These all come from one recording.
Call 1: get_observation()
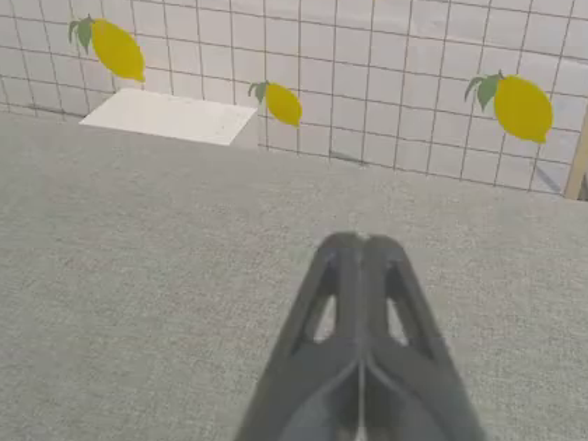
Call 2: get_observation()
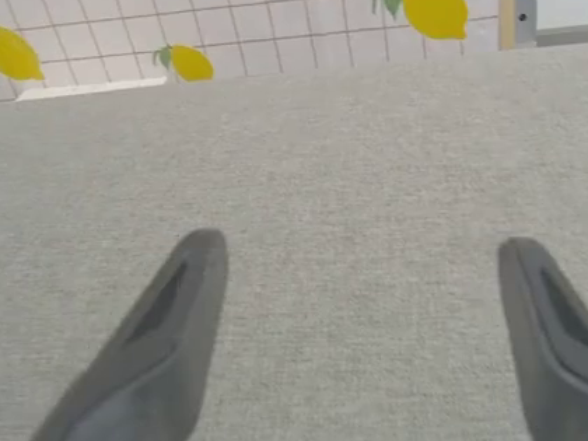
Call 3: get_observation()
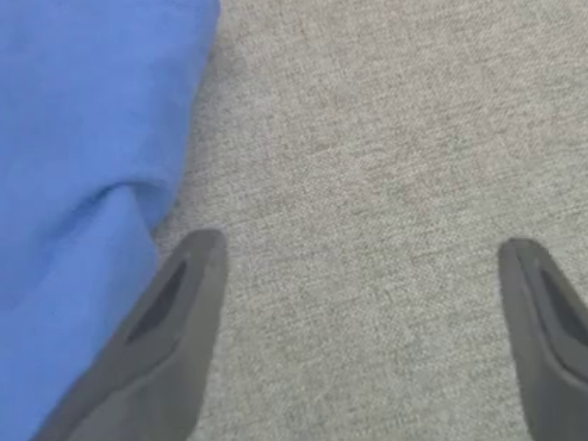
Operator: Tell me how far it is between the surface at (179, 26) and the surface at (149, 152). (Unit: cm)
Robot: 3.3 cm
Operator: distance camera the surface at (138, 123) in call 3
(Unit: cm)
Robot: 15.2 cm
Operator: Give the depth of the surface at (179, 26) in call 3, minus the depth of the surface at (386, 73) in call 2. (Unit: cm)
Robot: -22.4 cm
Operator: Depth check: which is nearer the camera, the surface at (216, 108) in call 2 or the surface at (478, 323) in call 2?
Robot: the surface at (478, 323) in call 2
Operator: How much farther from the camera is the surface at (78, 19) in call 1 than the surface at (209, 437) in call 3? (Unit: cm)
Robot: 87.6 cm
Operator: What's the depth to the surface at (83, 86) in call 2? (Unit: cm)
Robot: 99.5 cm
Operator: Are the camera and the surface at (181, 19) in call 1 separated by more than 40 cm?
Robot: yes
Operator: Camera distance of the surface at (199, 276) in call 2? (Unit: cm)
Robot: 9.7 cm
